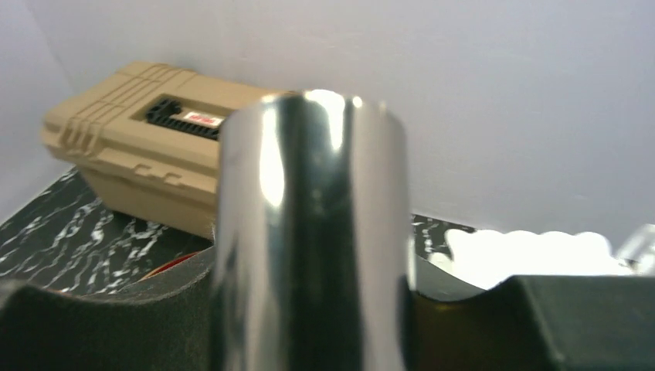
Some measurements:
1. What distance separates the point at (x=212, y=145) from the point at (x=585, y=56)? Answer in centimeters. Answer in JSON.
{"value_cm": 51.1}
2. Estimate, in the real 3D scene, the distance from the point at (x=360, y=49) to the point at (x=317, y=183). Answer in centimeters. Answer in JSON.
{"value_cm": 48.2}
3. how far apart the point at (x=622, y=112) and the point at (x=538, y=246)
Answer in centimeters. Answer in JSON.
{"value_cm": 31.3}
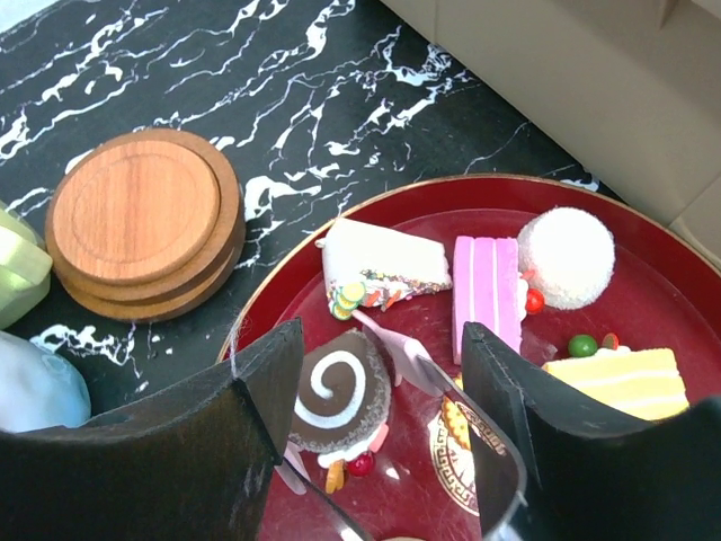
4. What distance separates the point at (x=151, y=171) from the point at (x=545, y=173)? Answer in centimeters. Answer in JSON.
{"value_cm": 24.0}
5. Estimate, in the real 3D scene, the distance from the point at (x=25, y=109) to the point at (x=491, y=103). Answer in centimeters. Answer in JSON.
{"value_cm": 33.4}
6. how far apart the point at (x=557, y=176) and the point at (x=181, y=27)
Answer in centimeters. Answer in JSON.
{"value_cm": 30.3}
